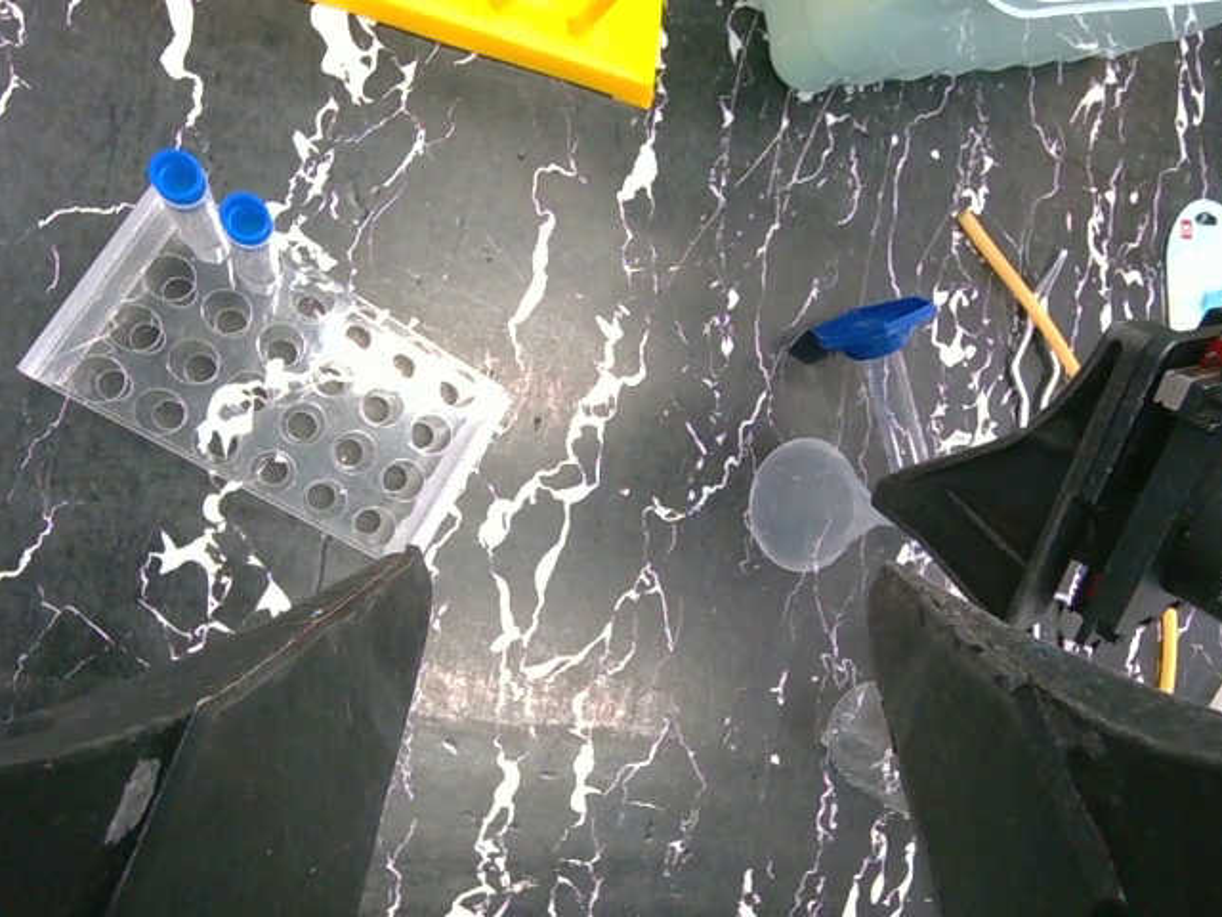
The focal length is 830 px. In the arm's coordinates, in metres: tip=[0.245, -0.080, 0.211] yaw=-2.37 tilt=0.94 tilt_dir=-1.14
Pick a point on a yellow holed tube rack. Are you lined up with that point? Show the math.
Yellow holed tube rack: pixel (583, 39)
Spot straight below the gripper: (448, 509)
Offset right in the image: about 0.053 m
Offset up in the image: about 0.188 m
Image right, in the arm's axes = (cos(yaw), sin(yaw)) = (cos(-2.37), sin(-2.37)) = (-0.717, -0.697)
Image up, in the arm's axes = (-sin(yaw), cos(yaw)) = (0.697, -0.717)
Move = offset right * image right + offset up * image up = 0.053 * (-0.717, -0.697) + 0.188 * (0.697, -0.717) = (0.093, -0.172) m
Goal = tip + move = (0.245, -0.080) + (0.093, -0.172) = (0.338, -0.252) m
Distance to move = sqrt(0.093^2 + (-0.172)^2) = 0.196 m
Lined up (within 0.02 m)? 0.196 >= 0.02, so no
